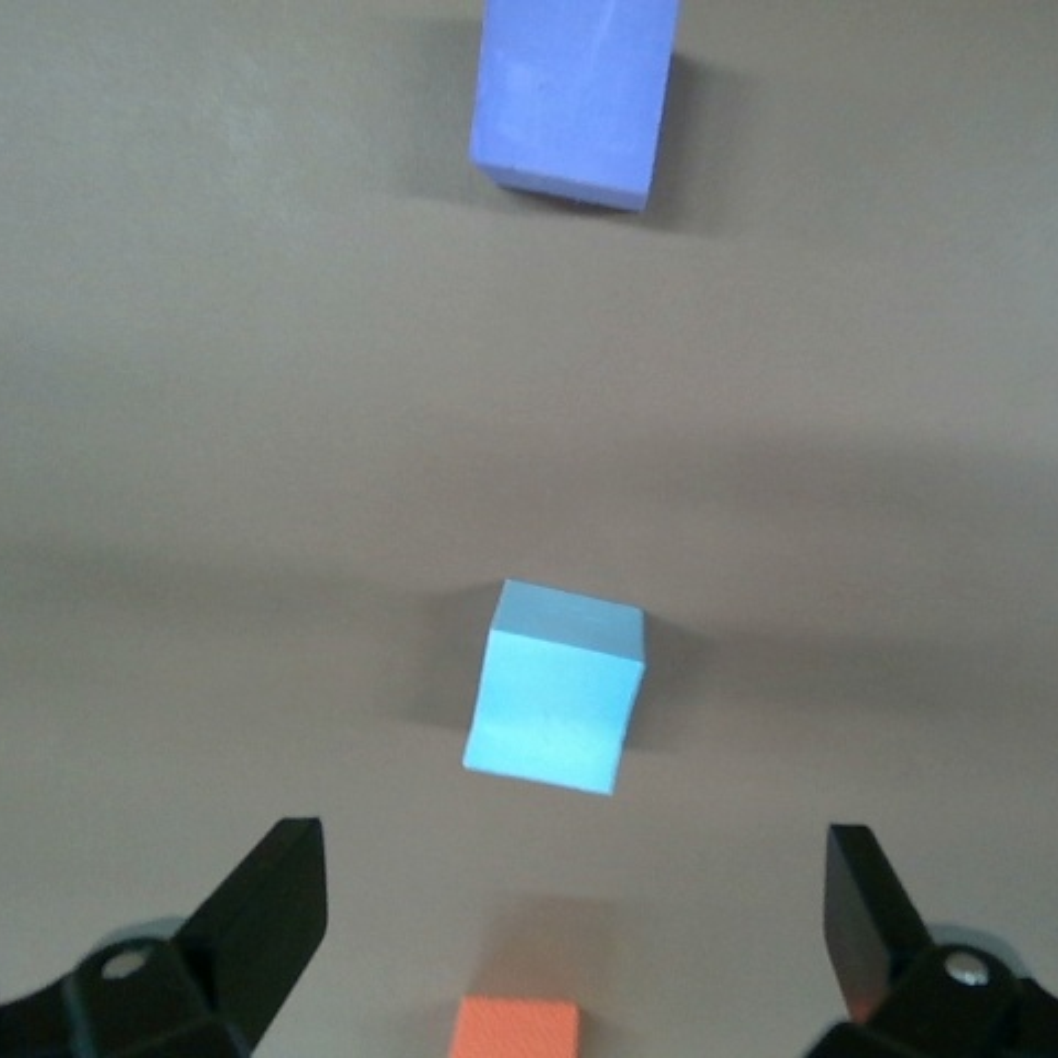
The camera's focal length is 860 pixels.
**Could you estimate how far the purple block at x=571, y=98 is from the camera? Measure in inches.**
10.8 in, roughly.

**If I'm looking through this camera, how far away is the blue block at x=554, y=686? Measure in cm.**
About 33.3 cm.

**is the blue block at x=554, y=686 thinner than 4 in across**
Yep.

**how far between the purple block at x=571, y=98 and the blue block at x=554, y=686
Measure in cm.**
I get 20.9 cm.

